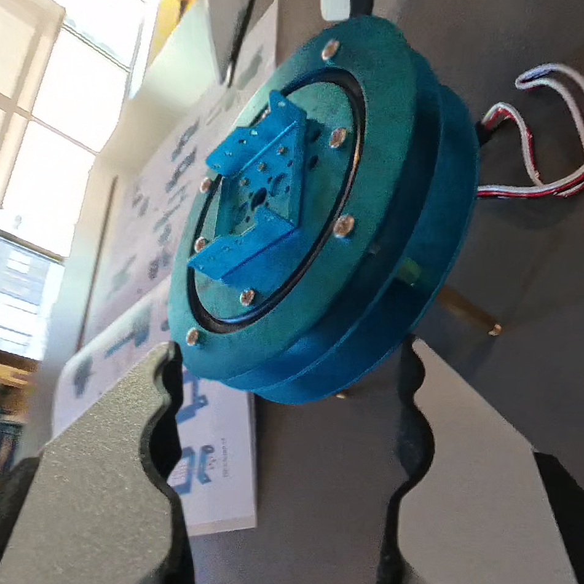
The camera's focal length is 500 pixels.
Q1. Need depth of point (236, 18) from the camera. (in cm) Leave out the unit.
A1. 18.5

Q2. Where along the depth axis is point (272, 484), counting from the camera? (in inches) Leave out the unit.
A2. 8.8

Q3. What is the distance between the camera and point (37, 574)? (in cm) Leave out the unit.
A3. 6.4

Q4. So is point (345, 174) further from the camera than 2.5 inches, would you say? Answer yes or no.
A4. yes

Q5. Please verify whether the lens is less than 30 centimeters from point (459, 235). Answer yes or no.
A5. yes

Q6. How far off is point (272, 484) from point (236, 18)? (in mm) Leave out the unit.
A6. 184

